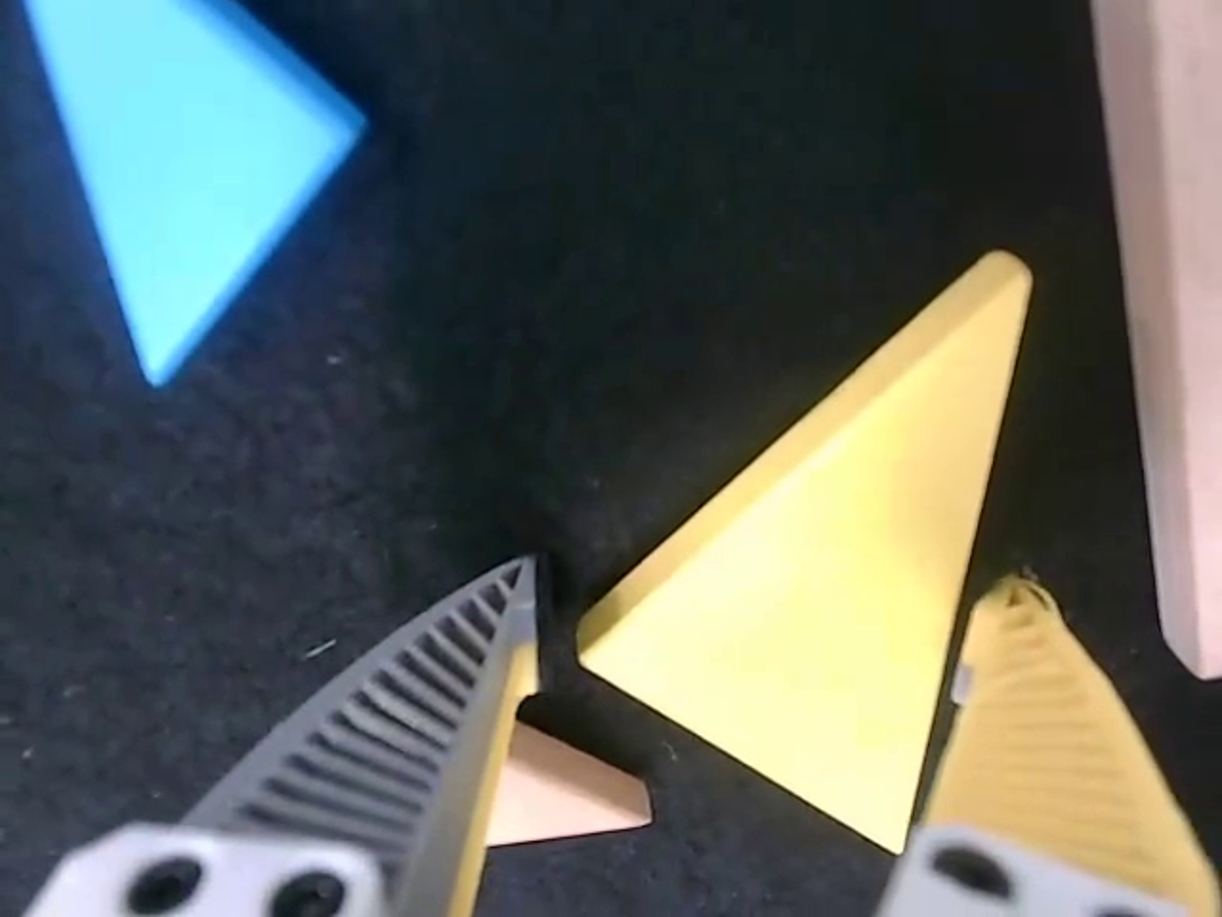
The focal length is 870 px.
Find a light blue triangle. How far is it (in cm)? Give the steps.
Pixel: (180, 146)
Edges: (87, 194), (354, 107)
Apparent size = √((354 - 87)² + (194 - 107)²) = 281 px
Real size ≈ 2.3 cm
Depth = focal length · real size / apparent size = 870 · 2.3 / 281 = 7.1 cm
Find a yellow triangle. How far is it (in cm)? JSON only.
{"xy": [821, 631], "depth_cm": 10.9}
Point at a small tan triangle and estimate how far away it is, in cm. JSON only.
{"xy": [554, 795], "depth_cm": 12.0}
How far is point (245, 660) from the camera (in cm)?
10.9
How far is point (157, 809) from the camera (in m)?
0.123
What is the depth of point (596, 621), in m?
0.108
